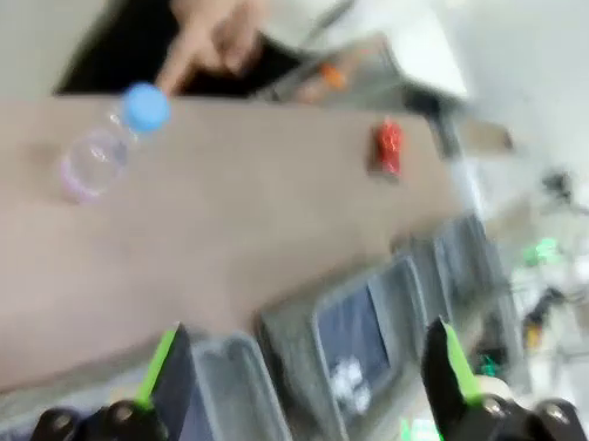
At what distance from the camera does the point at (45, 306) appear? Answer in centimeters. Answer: 33.2 centimeters
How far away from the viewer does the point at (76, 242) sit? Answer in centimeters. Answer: 37.0 centimeters
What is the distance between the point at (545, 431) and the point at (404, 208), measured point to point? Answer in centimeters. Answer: 79.3 centimeters
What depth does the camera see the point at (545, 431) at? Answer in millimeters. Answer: 80 millimeters
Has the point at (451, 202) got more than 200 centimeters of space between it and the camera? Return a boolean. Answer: false
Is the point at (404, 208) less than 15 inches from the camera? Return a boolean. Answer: false
